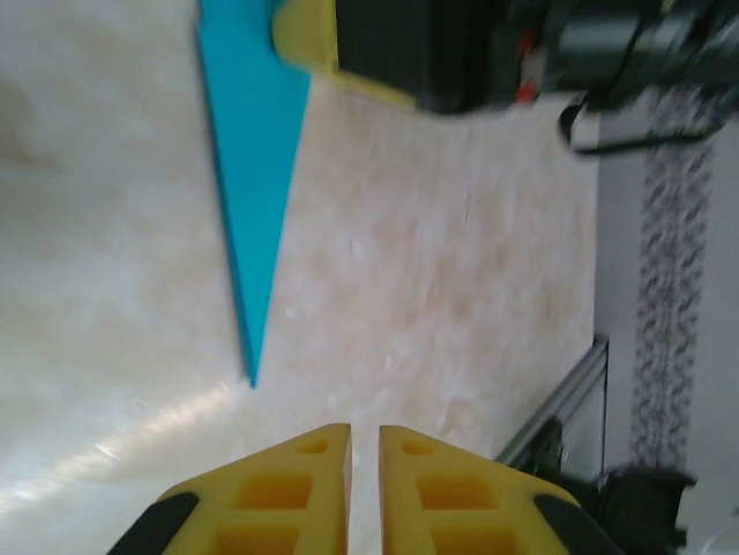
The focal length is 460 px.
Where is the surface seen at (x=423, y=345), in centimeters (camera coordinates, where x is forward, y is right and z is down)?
(29.2, 3.9, 4.1)

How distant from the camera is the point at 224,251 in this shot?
180 mm

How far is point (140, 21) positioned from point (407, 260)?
0.175 meters

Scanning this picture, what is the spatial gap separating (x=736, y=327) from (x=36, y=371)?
68.7 centimetres

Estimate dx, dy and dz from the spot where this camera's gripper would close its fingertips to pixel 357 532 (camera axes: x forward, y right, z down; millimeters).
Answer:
(164, -3, 109)

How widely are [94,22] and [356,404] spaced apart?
0.200 m

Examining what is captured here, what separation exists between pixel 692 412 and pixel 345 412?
1.914 feet

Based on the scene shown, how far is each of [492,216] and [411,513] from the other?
0.313 meters

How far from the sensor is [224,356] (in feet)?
0.605

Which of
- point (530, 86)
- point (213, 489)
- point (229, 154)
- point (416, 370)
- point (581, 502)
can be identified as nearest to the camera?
point (213, 489)

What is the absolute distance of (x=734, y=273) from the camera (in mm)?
531

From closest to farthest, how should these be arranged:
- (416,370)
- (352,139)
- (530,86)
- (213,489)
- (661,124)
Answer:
(213,489), (530,86), (352,139), (416,370), (661,124)

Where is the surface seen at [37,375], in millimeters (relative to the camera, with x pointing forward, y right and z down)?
(136, -98, 28)

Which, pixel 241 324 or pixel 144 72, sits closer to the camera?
pixel 144 72

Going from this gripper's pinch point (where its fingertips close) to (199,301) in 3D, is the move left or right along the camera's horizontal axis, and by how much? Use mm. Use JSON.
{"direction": "left", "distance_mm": 63}

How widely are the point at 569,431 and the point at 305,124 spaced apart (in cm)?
50.5

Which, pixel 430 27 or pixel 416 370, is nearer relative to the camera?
pixel 430 27

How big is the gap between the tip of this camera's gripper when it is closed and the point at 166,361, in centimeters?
10.3

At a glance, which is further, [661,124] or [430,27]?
[661,124]

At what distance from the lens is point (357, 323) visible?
0.243 metres

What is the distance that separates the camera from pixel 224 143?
0.566ft

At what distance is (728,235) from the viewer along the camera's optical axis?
0.525 m

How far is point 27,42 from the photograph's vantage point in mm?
127

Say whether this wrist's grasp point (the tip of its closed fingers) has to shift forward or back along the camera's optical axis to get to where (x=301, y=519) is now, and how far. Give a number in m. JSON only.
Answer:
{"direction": "back", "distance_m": 0.035}

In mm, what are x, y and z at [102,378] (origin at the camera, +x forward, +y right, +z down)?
(150, -86, 32)

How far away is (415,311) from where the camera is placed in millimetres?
282

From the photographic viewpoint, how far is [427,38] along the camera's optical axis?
0.154 m
